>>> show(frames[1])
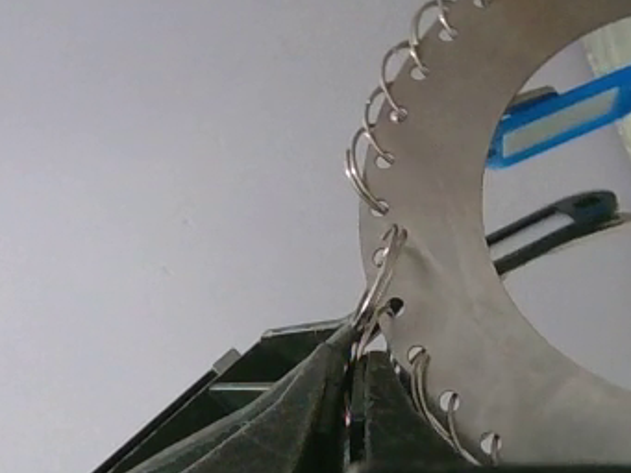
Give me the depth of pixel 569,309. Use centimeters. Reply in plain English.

Seen from the camera, pixel 569,309 lies at a depth of 72.8 cm.

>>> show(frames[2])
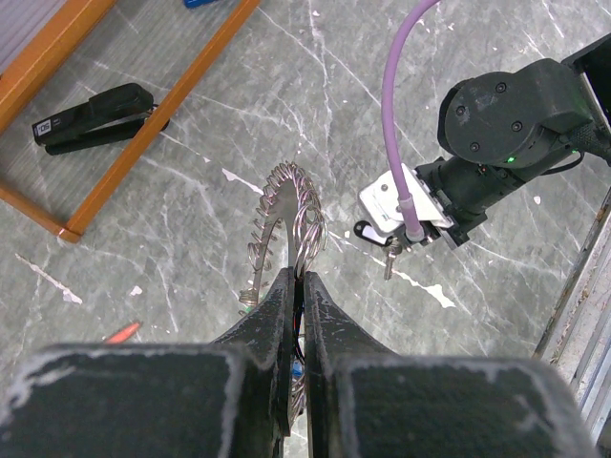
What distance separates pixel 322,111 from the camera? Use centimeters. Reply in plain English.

Pixel 322,111 appears at a camera distance of 48.8 cm.

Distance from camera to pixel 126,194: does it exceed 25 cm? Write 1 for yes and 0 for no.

1

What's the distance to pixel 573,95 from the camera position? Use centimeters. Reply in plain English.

From the look of it, pixel 573,95 is 22.2 cm from the camera.

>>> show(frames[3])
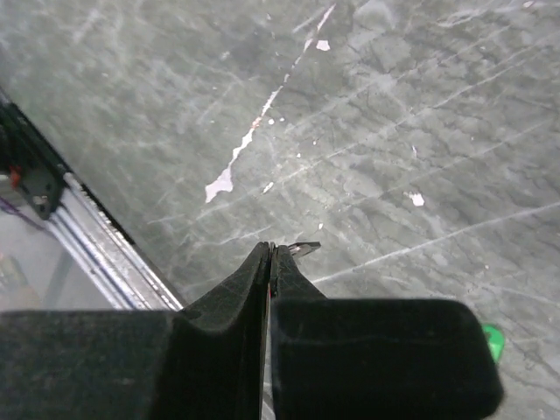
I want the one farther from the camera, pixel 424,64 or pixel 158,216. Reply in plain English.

Of pixel 424,64 and pixel 158,216, the one farther from the camera is pixel 158,216.

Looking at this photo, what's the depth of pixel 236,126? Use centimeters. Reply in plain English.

The scene depth at pixel 236,126 is 25.7 cm.

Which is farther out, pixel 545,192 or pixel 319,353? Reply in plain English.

Of pixel 545,192 and pixel 319,353, the more remote from the camera is pixel 545,192.

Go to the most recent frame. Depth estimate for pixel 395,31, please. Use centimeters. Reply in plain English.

Measured from the camera, pixel 395,31 is 19.3 cm away.

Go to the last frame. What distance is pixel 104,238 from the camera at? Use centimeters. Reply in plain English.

The image puts pixel 104,238 at a depth of 36.9 cm.

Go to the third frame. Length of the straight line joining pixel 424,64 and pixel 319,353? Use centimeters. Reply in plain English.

The actual distance between pixel 424,64 and pixel 319,353 is close to 19.9 cm.

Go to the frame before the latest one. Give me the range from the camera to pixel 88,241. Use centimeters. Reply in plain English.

The estimated depth of pixel 88,241 from the camera is 45.3 cm.

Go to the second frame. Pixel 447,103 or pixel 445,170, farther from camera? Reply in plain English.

Between pixel 447,103 and pixel 445,170, the object deeper in the scene is pixel 445,170.

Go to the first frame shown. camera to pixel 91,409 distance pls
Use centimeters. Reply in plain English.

In camera coordinates, pixel 91,409 has a depth of 74.0 cm.

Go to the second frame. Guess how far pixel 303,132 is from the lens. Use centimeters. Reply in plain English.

The range from the camera to pixel 303,132 is 48.2 cm.

